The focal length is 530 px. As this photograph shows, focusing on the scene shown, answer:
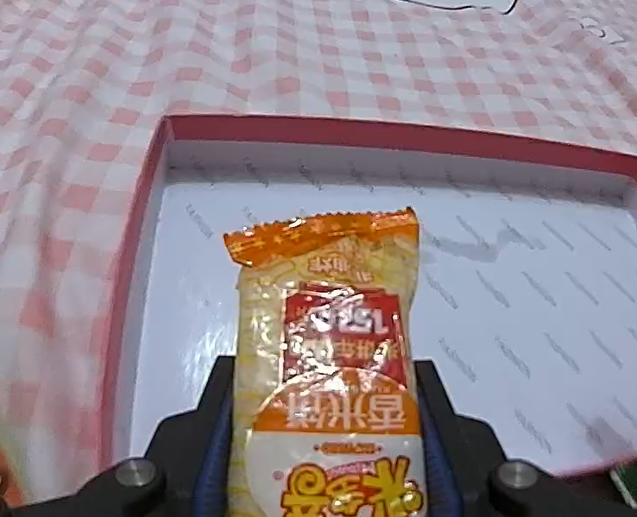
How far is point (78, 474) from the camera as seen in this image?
157mm

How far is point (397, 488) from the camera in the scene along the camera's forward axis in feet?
0.287

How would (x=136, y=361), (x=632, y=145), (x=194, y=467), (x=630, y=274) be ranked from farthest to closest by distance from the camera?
(x=632, y=145), (x=630, y=274), (x=136, y=361), (x=194, y=467)

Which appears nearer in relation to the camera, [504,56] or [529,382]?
[529,382]

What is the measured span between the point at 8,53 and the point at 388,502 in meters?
0.390

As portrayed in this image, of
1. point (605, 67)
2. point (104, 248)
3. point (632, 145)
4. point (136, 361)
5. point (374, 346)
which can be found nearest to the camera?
point (374, 346)

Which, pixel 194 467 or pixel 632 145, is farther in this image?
pixel 632 145

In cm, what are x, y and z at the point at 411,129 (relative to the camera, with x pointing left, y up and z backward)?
(-4.6, 6.4, -25.5)

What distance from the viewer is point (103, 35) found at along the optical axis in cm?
32.8

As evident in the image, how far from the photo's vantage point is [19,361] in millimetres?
165

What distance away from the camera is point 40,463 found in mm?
151

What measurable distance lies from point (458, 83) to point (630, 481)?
0.301 metres

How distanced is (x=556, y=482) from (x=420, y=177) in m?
0.211

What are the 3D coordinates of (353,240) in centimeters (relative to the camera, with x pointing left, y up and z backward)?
(-0.8, 0.4, -12.4)

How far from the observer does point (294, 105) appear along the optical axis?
11.93 inches

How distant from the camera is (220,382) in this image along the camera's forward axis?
0.334 ft

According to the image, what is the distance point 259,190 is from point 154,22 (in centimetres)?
20.4

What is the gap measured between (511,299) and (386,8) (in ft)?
1.051

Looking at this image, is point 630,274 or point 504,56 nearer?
point 630,274

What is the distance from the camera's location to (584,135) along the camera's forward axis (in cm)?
34.5

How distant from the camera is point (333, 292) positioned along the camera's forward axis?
110 mm

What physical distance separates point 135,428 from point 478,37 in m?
0.425

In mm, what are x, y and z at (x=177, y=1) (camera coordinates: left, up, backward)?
(115, 208, -383)
